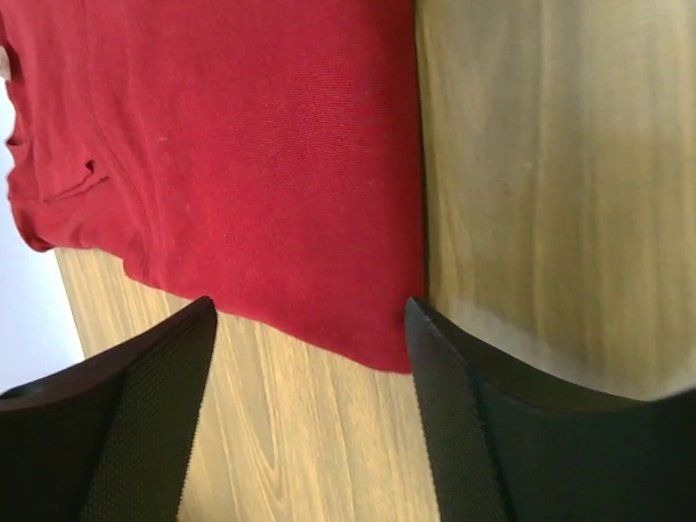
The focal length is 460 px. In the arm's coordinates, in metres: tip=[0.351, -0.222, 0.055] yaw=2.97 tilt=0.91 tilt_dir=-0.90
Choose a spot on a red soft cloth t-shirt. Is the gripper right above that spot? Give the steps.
Red soft cloth t-shirt: pixel (217, 133)
Going straight down, the gripper lands at: (360, 283)
Error right in the image ≈ -0.077 m
Error up in the image ≈ 0.051 m
Image right, in the arm's axes = (cos(yaw), sin(yaw)) = (cos(2.97), sin(2.97)) = (-0.985, 0.171)
Image up, in the arm's axes = (-sin(yaw), cos(yaw)) = (-0.171, -0.985)
Move = error right × image right + error up × image up = -0.077 × (-0.985, 0.171) + 0.051 × (-0.171, -0.985) = (0.067, -0.063) m
Goal = tip + move = (0.351, -0.222) + (0.067, -0.063) = (0.418, -0.285) m
Length of the move = √(0.067² + (-0.063)²) = 0.092 m
Lined up (within 0.02 m)? 0.092 ≥ 0.02, so no
